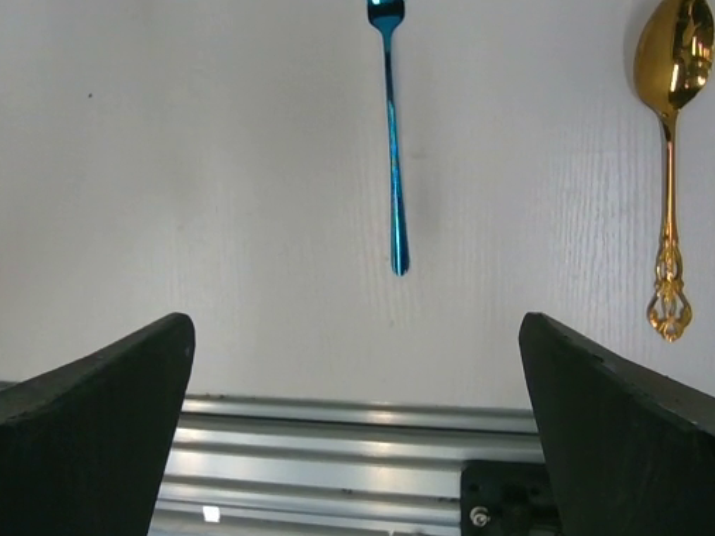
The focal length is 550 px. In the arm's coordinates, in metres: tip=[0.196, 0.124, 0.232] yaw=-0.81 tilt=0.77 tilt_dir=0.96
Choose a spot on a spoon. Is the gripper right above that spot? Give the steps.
Spoon: pixel (676, 45)
Where the gripper would land: (423, 235)
Error right in the picture ≈ 0.139 m
Error up in the picture ≈ 0.111 m
Picture right, in the arm's axes = (cos(yaw), sin(yaw)) = (cos(-0.81), sin(-0.81)) = (0.689, -0.724)
Picture up, in the arm's axes = (-sin(yaw), cos(yaw)) = (0.724, 0.689)
Move = error right × picture right + error up × picture up = 0.139 × (0.689, -0.724) + 0.111 × (0.724, 0.689) = (0.176, -0.024) m
New position = tip + move = (0.196, 0.124) + (0.176, -0.024) = (0.372, 0.100) m
Distance to move = √(0.176² + (-0.024)²) = 0.178 m
Lined up (within 0.02 m)? 0.178 ≥ 0.02, so no
